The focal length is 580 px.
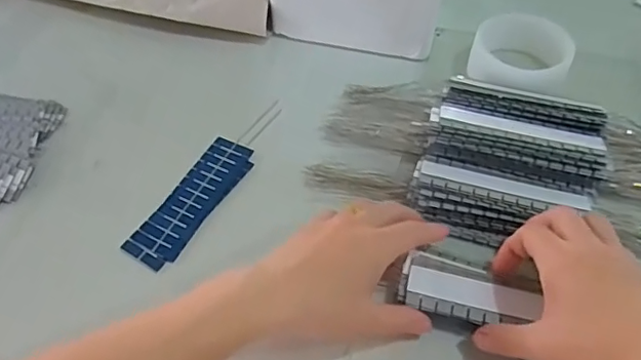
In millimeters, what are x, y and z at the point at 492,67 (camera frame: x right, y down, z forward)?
(164, -108, 562)

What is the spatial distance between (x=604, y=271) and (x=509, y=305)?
0.260ft

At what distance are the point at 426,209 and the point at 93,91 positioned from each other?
1.551 ft

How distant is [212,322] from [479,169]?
0.866 ft

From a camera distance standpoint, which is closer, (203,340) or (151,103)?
(203,340)

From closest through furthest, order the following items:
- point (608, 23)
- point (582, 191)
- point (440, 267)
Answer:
point (440, 267) < point (582, 191) < point (608, 23)

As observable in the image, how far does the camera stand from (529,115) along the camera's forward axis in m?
0.49

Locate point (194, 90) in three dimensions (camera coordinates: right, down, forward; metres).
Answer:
(-0.168, -0.119, 0.768)

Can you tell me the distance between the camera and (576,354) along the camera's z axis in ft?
1.07

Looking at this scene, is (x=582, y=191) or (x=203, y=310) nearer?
(x=203, y=310)

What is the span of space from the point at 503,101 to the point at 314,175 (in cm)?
17.3

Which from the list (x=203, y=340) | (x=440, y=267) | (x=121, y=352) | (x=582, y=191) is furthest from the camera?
(x=582, y=191)

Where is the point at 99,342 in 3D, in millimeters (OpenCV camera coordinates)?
(-105, 77, 274)

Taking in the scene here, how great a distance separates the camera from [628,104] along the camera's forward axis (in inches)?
22.40

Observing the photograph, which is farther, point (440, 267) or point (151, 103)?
point (151, 103)

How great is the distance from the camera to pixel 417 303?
0.40 m

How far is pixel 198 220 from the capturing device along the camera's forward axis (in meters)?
0.47

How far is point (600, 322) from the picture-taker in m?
0.32

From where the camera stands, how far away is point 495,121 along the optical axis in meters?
0.49

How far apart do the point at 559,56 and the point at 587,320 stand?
0.30m

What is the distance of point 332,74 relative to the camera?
2.393ft

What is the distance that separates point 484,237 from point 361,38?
0.805 feet

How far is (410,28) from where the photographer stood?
567 mm
